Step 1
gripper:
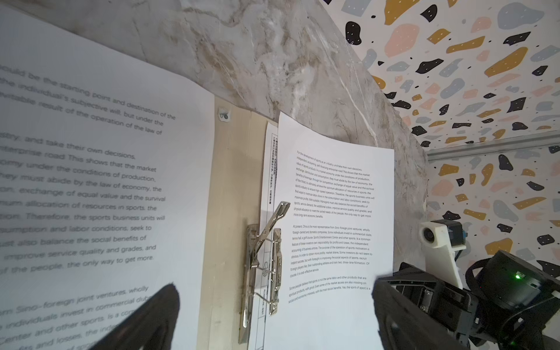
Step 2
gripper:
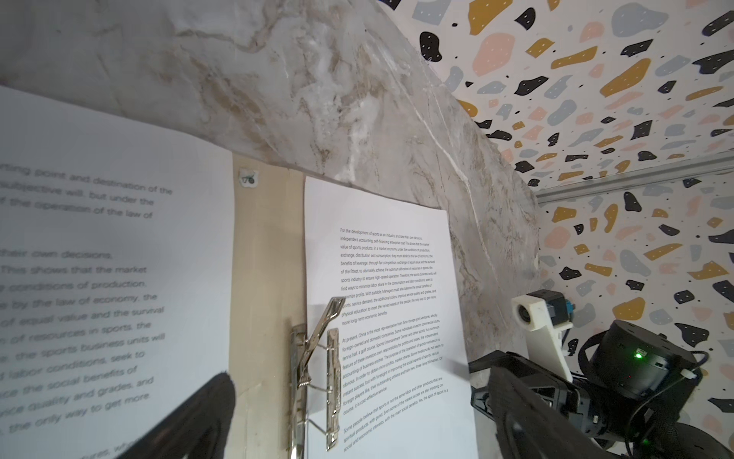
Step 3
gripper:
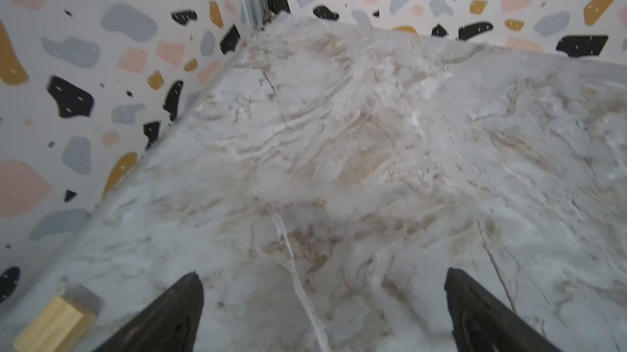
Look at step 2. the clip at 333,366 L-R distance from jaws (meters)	0.018 to the left
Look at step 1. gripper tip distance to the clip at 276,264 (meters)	0.093
